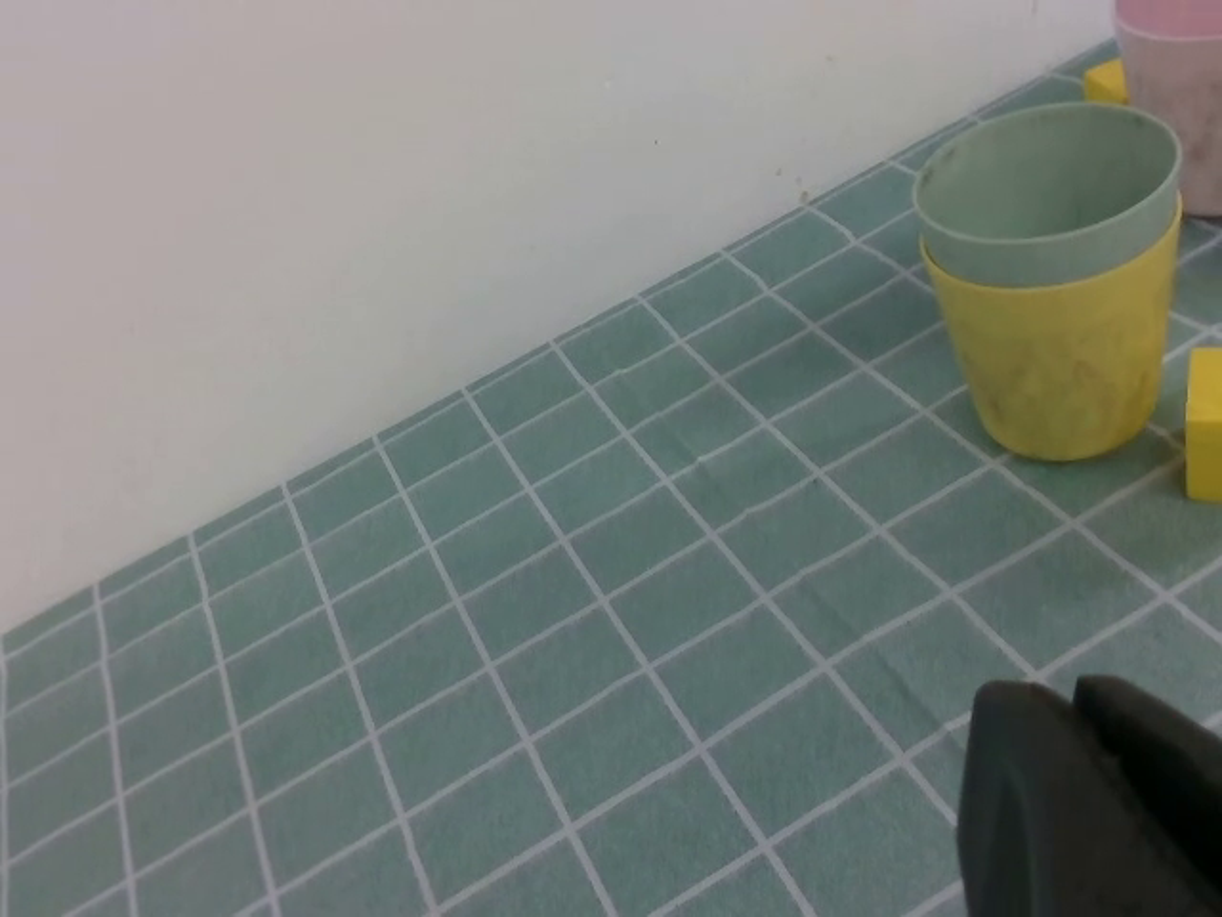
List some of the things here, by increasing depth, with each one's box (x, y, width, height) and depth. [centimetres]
- yellow cup: [922, 206, 260, 254], 38.3 cm
- green cup: [913, 103, 269, 184], 40.8 cm
- yellow block: [1085, 59, 43, 46], 52.5 cm

